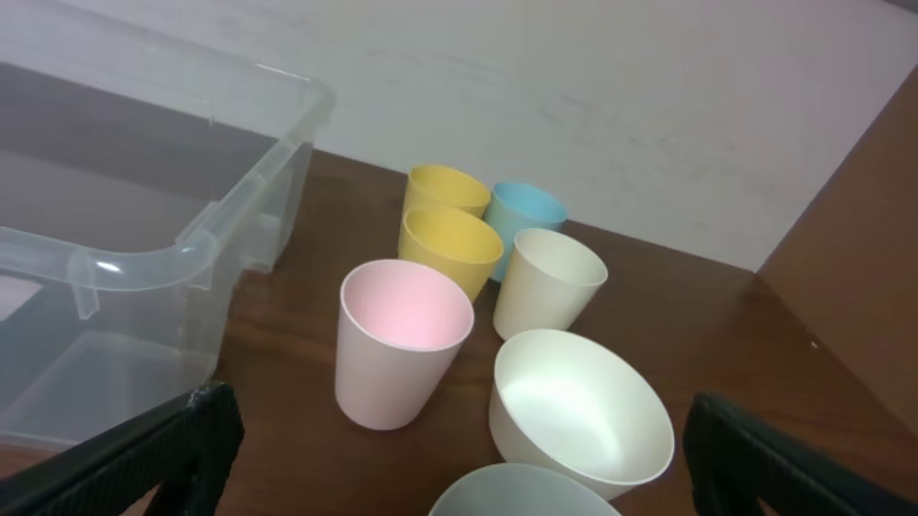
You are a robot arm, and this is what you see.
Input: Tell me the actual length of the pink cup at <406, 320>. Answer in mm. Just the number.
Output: 99
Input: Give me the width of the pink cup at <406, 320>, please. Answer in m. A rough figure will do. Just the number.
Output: 0.07
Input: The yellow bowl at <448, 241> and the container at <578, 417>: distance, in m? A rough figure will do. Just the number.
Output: 0.16
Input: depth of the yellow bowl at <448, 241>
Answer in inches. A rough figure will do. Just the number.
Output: 15
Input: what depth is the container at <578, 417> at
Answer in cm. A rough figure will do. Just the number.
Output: 34
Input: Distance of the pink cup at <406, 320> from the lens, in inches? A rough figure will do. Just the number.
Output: 12
